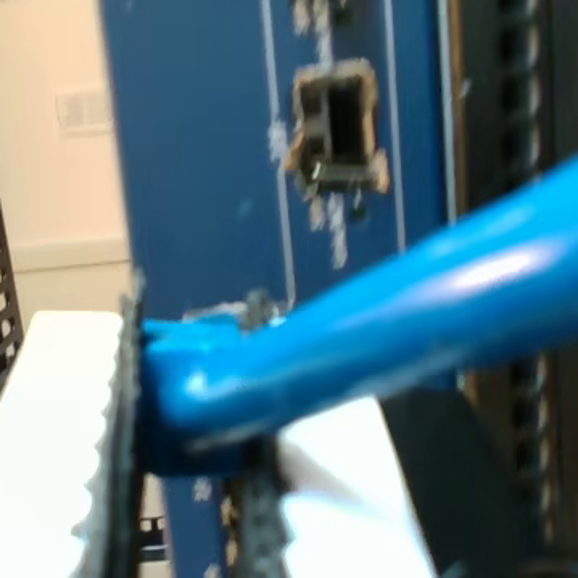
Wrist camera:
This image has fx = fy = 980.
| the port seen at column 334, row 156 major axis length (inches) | 0.6 |
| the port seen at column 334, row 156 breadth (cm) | 1.0 |
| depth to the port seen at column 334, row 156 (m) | 0.131 |
